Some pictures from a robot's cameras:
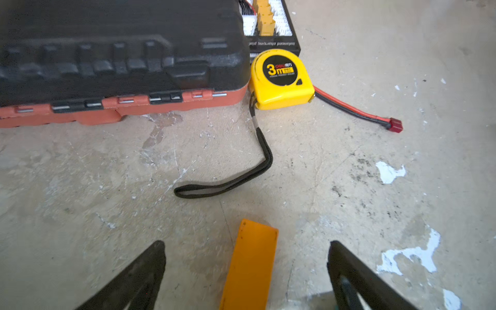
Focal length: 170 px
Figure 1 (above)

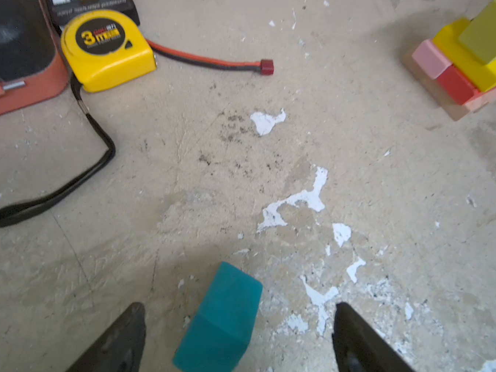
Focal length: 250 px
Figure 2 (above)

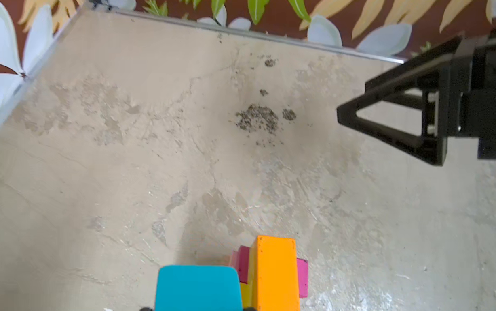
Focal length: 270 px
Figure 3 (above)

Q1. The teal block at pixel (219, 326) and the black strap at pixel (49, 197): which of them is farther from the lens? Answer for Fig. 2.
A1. the black strap

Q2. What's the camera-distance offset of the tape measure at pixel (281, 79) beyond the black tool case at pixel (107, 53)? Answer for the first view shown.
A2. 0.049 m

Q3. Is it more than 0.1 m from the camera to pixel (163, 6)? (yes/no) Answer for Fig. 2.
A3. yes

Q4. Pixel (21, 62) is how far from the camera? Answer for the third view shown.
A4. 0.370 m

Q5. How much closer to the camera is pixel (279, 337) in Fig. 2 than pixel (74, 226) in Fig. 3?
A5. 0.117 m

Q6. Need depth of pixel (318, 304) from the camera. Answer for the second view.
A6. 0.159 m

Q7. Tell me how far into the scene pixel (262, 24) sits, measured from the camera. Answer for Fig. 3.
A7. 0.542 m

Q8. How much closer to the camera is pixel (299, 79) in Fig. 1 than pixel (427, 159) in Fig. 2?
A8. 0.041 m

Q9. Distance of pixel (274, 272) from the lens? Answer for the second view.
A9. 0.162 m

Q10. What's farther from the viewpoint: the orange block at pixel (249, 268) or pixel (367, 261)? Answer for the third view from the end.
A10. pixel (367, 261)

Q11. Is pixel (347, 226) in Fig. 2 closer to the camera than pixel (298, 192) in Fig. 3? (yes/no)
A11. yes

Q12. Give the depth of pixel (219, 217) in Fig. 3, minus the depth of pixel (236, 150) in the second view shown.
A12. 0.111 m

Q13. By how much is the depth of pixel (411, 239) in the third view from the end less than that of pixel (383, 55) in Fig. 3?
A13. 0.411 m

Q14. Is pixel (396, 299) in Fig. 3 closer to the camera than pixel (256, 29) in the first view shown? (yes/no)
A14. no

